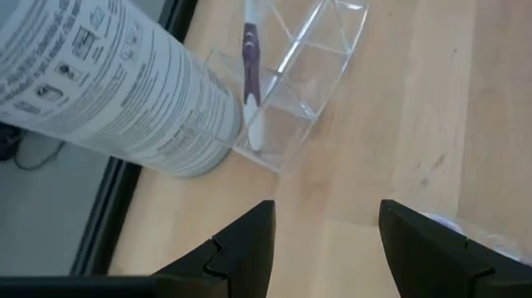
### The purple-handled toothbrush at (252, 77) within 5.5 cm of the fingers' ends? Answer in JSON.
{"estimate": false}

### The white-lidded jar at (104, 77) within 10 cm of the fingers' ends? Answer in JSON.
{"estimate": false}

